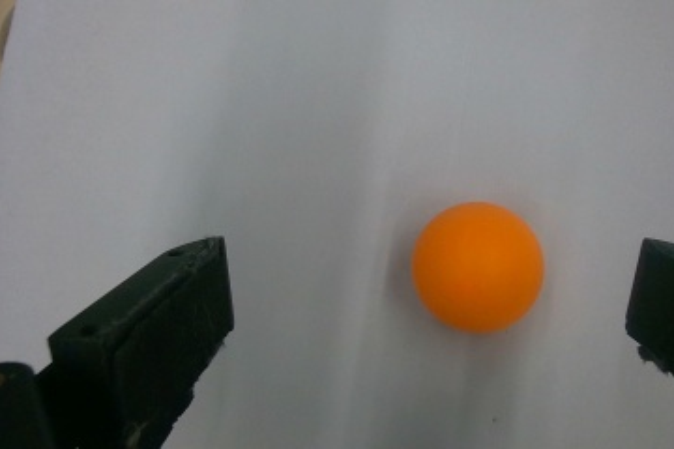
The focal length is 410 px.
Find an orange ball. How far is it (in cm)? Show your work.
Position in the image: (478, 268)
Edges: (412, 267), (543, 267)
Size in the image = 543 − 412 = 131 px
Physical size ≈ 3.9 cm
Distance = focal length × physical size / size in the image = 410 × 3.9 / 131 = 12.2 cm
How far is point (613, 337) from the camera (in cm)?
14.1
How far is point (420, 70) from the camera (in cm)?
16.2
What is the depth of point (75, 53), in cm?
19.3
